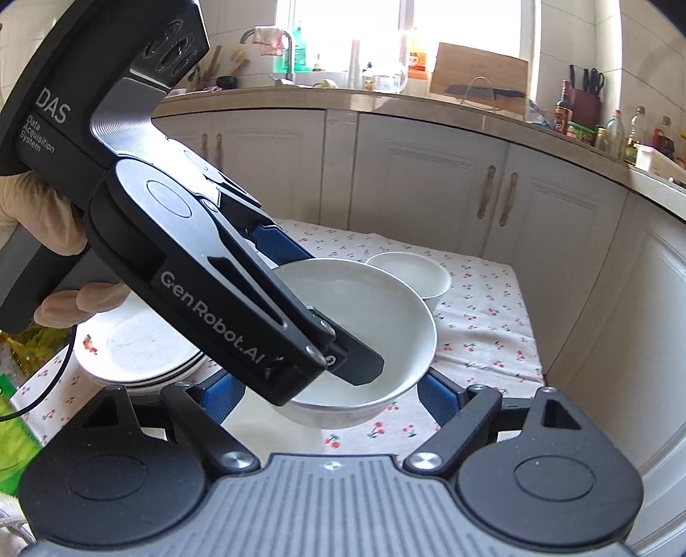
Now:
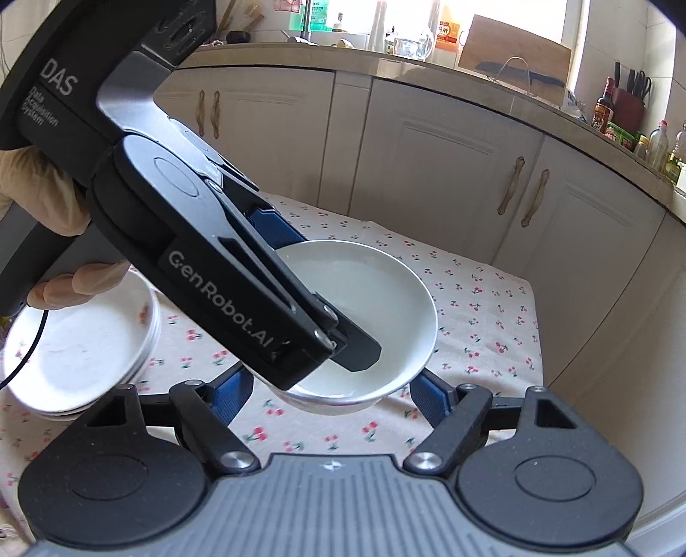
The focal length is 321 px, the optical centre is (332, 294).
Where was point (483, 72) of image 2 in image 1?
[452, 95]
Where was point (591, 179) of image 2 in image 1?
[554, 175]
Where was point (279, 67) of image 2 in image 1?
[275, 109]
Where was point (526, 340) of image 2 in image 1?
[513, 307]
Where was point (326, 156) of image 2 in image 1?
[324, 185]
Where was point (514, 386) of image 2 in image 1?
[509, 337]
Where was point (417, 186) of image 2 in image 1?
[406, 203]
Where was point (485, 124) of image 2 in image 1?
[458, 142]
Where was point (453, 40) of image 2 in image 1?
[422, 68]
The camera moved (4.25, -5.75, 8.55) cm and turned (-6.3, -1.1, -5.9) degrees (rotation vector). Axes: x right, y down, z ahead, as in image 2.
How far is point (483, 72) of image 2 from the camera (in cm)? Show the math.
Same point in image 1: (452, 95)
Lens distortion: too large to triangulate
Depth by eye ~ 73.1 cm
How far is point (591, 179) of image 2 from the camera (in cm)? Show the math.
Same point in image 1: (554, 175)
Lens distortion: too large to triangulate
Depth by eye ~ 47.9 cm
